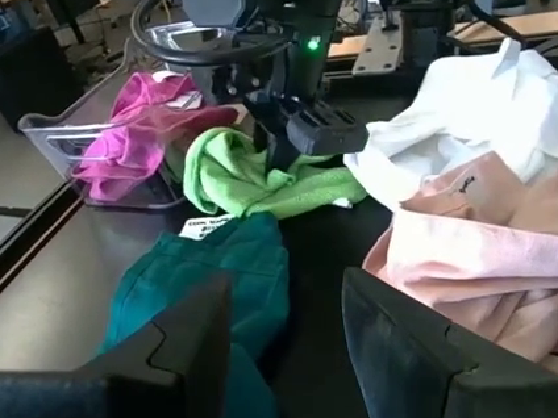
[INFO] the point at x=404, y=270 vs the point at x=379, y=111 closest: the point at x=404, y=270
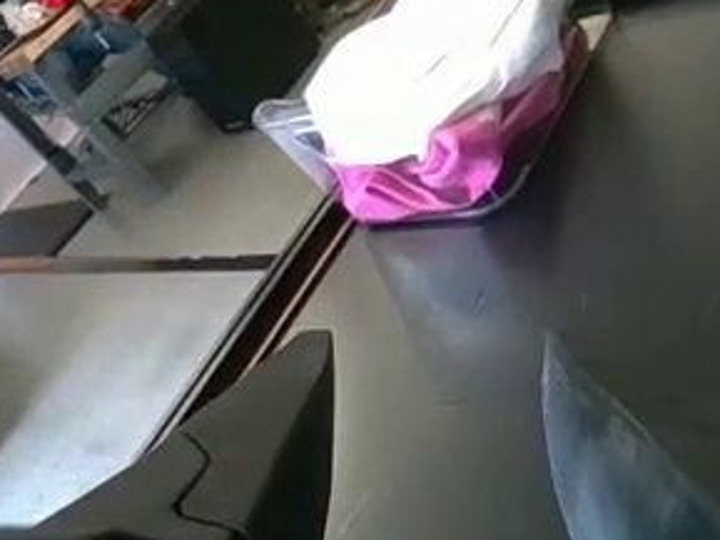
[INFO] the point at x=397, y=523 vs the point at x=382, y=250 closest: the point at x=397, y=523
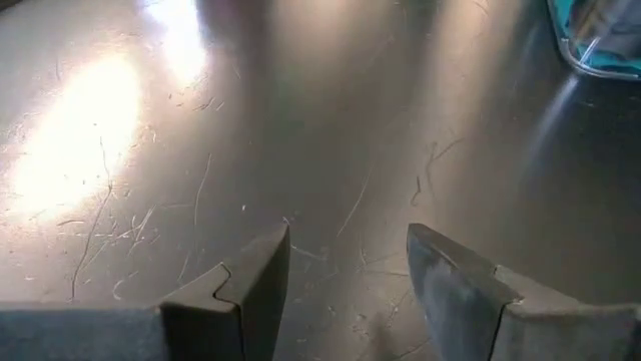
[INFO] the point at x=219, y=94 vs the point at x=496, y=239 closest: the point at x=496, y=239
